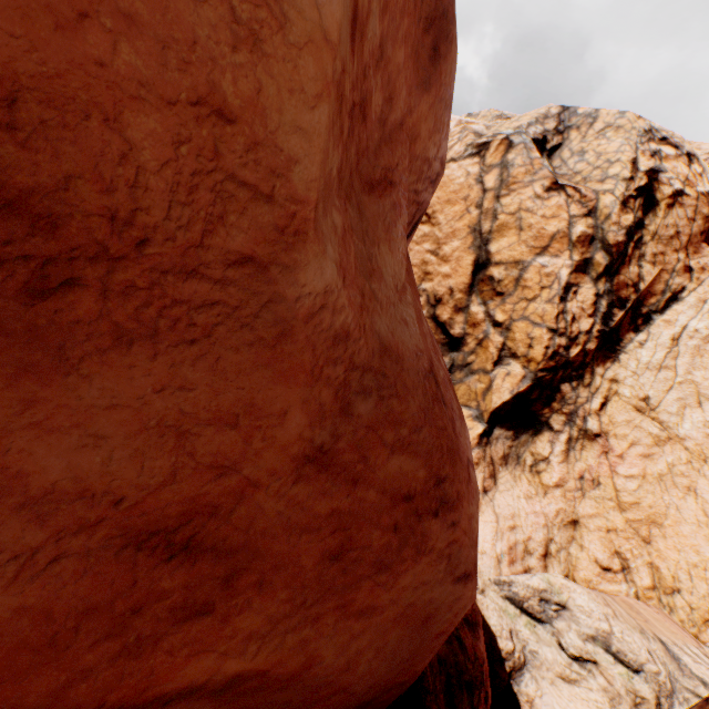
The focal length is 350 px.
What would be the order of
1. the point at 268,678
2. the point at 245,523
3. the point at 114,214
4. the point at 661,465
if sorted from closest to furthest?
the point at 114,214
the point at 245,523
the point at 268,678
the point at 661,465

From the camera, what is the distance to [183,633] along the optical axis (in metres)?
1.58

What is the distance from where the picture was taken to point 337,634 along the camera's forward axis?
2.26 metres

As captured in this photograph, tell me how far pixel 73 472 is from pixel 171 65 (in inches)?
49.5

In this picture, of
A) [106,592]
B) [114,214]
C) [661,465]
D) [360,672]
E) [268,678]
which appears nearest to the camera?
[114,214]

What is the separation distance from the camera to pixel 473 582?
3.26 metres

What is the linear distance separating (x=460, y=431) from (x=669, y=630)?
17.2 meters

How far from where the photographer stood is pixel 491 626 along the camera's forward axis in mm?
12883

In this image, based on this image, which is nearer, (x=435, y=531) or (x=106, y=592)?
(x=106, y=592)

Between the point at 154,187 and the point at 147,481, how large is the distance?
1.03 m

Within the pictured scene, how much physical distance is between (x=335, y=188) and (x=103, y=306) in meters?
1.14

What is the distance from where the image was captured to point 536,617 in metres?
13.4

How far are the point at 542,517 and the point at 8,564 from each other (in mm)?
19645

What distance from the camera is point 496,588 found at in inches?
542

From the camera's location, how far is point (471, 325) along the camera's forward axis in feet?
63.1

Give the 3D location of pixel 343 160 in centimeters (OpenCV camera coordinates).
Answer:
(-5, -98, 178)

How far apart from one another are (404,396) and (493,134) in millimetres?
22408

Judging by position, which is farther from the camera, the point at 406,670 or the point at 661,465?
the point at 661,465

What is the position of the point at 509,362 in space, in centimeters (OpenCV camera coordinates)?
(789, 42, 1811)

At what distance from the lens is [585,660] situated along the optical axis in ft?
40.2

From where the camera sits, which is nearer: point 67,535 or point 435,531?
point 67,535

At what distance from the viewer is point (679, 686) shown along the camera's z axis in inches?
455

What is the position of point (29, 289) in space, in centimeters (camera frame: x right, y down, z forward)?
(-90, -18, 98)
